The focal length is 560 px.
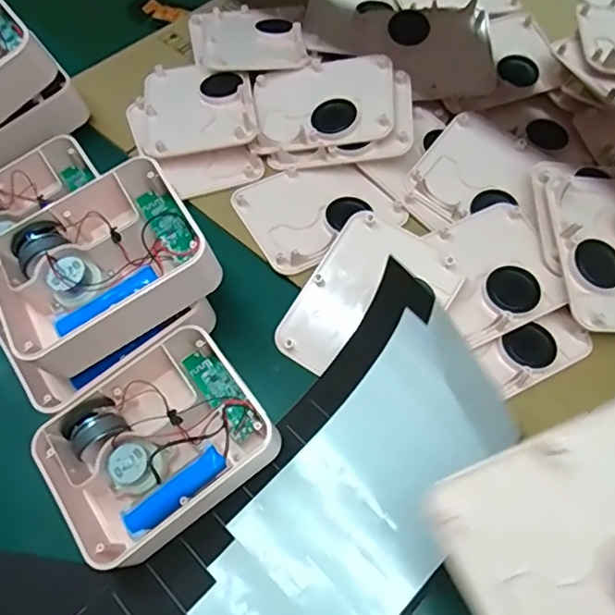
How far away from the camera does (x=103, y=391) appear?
0.356 m

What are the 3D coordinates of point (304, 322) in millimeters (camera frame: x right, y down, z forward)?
(-2, 11, 420)

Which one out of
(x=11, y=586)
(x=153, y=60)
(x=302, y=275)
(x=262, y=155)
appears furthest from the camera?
(x=153, y=60)

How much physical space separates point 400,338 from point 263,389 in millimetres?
105

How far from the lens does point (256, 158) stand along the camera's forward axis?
19.16 inches

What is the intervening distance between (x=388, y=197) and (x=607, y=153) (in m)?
0.204

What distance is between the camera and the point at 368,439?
0.376 metres

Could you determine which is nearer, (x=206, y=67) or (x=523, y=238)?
(x=523, y=238)

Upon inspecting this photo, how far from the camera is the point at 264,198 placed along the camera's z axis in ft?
1.548

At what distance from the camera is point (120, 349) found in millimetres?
355

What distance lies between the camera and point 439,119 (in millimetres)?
522

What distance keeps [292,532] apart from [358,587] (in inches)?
2.02

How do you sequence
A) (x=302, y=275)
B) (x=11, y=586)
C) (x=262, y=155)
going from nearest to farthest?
1. (x=11, y=586)
2. (x=302, y=275)
3. (x=262, y=155)

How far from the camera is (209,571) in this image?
0.347 metres

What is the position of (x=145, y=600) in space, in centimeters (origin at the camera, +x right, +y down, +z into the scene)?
(-9.7, 17.6, 33.8)

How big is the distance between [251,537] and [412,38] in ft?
1.488

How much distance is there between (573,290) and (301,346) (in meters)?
0.201

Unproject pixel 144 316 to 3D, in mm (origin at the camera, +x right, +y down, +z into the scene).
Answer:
(-99, 6, 341)

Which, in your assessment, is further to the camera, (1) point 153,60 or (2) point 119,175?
(1) point 153,60

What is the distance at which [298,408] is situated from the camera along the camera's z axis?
39.2 centimetres

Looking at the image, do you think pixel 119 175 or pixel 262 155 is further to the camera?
pixel 262 155

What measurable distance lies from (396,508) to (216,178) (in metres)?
0.296

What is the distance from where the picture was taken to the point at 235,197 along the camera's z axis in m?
0.465
